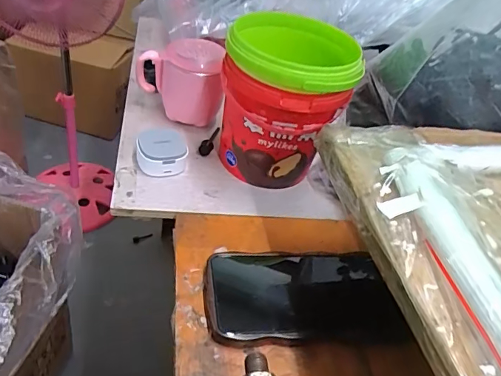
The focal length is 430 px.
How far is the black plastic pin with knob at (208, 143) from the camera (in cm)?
52.7
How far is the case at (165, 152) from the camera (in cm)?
48.2
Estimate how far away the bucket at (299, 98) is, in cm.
47.1
